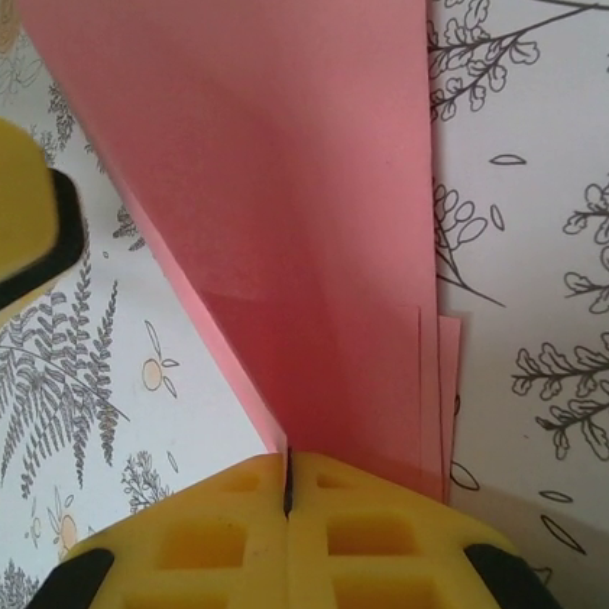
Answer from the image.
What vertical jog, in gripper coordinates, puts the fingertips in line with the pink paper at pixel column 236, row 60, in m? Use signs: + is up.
0.062
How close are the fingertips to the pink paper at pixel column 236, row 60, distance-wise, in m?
0.076
